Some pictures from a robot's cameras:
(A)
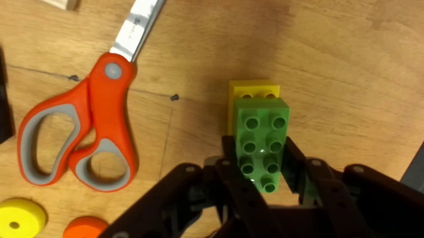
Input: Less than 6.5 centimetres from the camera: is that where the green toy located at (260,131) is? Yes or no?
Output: no
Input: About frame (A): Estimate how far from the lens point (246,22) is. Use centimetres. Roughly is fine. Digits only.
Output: 17
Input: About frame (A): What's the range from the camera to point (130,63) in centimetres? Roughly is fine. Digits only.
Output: 16
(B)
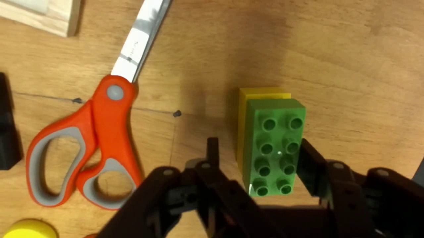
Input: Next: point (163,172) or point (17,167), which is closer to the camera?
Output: point (163,172)
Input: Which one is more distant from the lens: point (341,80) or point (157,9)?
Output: point (341,80)
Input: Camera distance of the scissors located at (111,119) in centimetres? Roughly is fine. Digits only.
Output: 17
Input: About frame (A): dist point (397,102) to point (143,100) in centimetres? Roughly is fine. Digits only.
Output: 21
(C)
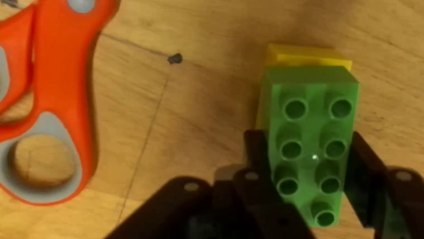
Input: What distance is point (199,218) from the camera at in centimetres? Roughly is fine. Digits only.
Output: 11
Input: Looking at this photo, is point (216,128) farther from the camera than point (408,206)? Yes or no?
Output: yes
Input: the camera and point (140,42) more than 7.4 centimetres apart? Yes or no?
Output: yes
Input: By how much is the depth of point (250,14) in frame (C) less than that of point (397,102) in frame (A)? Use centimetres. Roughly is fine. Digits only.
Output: 3
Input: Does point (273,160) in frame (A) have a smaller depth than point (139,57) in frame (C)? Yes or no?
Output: yes
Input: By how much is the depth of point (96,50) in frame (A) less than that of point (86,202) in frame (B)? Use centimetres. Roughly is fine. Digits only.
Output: 4
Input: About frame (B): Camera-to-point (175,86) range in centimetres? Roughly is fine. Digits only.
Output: 17
